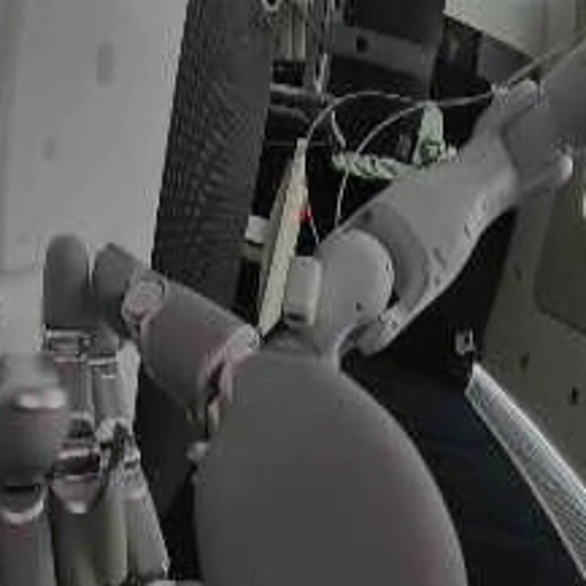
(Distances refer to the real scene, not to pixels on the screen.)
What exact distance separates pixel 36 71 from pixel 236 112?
1.230 feet

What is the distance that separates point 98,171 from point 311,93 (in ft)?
3.475

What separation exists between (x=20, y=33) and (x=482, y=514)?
214.0 cm

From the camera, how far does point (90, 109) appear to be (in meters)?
0.166

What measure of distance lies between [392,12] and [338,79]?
26.5 cm

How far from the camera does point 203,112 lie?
356mm

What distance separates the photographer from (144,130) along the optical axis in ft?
0.771

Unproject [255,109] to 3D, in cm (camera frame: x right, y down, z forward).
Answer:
(-5.0, -24.1, 57.8)

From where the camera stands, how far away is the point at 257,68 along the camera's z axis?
0.540 meters

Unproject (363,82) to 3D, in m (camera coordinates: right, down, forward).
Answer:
(0.264, -0.572, 1.213)

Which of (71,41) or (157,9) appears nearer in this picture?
(71,41)

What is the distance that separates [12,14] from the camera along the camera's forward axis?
0.332 ft

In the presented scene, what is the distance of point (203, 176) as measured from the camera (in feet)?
1.300

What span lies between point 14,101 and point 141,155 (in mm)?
127

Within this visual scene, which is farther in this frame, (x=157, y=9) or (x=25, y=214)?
(x=157, y=9)

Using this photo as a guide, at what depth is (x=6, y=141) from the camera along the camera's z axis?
0.113 m

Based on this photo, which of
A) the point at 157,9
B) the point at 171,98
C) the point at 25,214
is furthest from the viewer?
the point at 171,98

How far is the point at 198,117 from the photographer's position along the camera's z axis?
34.4 centimetres

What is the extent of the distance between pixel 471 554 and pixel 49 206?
1770mm

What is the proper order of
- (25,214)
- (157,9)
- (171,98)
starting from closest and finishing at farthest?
1. (25,214)
2. (157,9)
3. (171,98)

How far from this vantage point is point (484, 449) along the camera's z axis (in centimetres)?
240.9

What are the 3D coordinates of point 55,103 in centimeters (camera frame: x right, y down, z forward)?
(-10.3, -7.6, 13.7)
